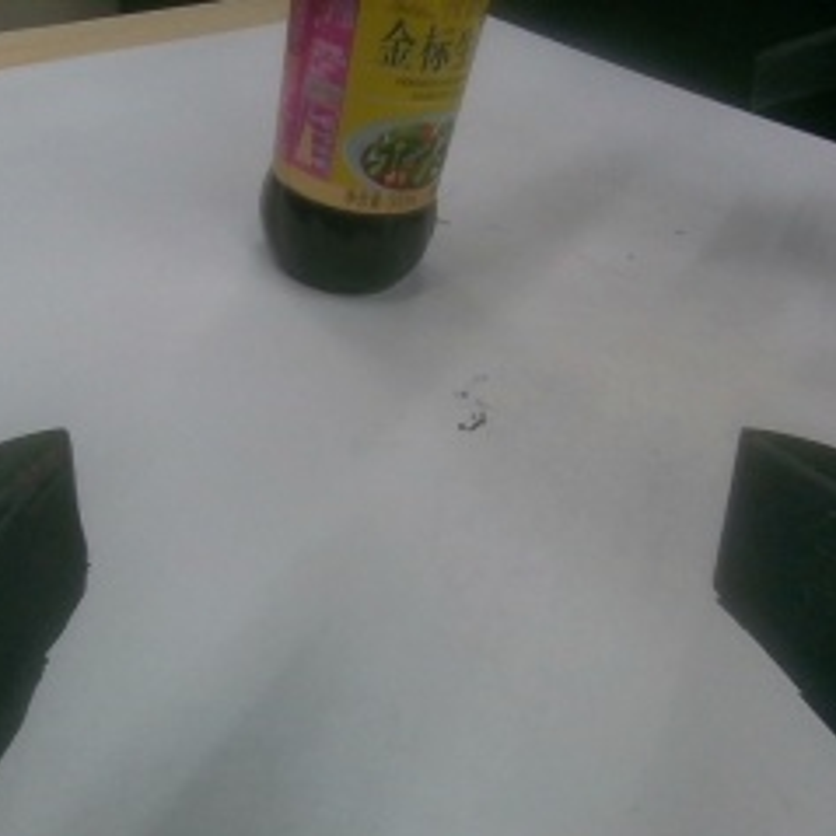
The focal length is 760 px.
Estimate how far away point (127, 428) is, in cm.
21.4
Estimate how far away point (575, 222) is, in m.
0.36
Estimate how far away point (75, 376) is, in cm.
22.5
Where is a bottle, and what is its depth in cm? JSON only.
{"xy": [379, 54], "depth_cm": 22.1}
